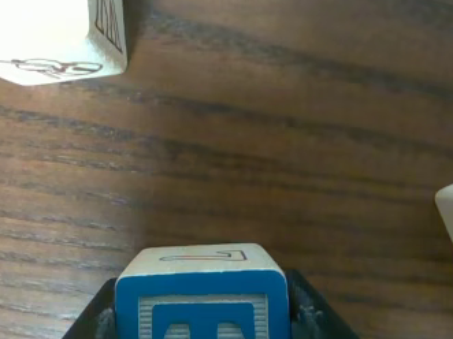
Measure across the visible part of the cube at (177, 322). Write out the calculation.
True size ≈ 3.0 cm
Opposite edges: (117, 322), (289, 322)
Apparent size = 289 - 117 = 172 px
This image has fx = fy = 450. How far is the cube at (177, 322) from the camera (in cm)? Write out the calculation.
Depth = focal length × true size / apparent size = 450 × 3.0 / 172 = 7.8 cm
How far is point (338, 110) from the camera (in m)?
0.107
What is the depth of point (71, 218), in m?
0.112
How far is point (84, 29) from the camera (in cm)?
8.4
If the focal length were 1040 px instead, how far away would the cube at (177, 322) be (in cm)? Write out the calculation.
Depth = focal length × true size / apparent size = 1040 × 3.0 / 172 = 18.1 cm
